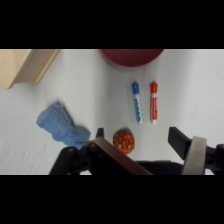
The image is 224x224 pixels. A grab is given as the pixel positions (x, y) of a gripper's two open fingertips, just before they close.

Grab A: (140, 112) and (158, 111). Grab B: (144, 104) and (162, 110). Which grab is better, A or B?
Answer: B

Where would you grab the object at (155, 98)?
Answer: [[146, 104], [159, 103]]

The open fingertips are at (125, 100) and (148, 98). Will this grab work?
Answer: Yes

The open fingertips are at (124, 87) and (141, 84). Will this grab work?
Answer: No

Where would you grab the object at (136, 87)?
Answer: [[130, 105], [144, 103]]

